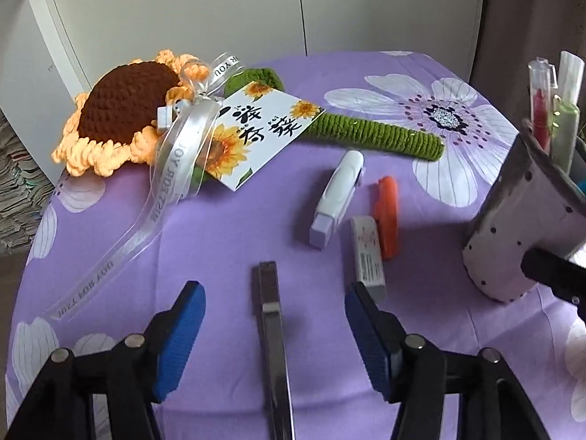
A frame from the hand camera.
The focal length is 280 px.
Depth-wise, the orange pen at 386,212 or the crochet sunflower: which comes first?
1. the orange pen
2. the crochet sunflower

1.

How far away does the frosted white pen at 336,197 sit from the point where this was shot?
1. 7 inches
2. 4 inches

1.

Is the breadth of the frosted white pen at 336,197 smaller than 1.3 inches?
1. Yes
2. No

1.

